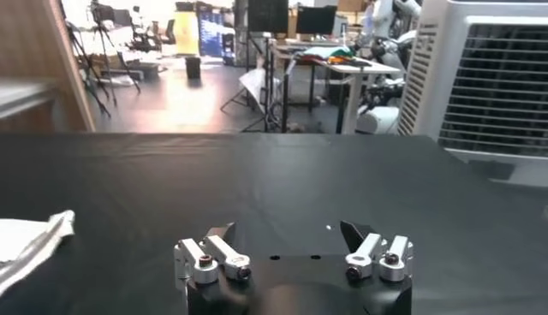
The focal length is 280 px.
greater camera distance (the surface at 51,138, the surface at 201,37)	the surface at 201,37
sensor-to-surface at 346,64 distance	1.6 meters
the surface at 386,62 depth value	2.4 meters
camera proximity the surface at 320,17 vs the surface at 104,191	the surface at 104,191
